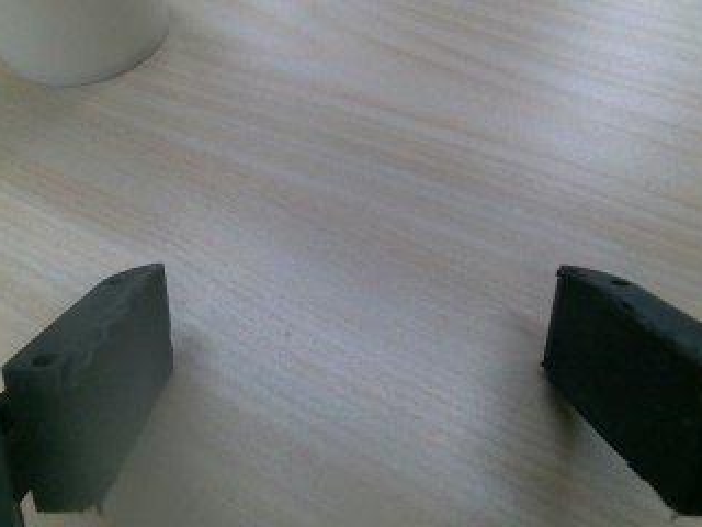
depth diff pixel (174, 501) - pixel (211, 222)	-1.3 inches
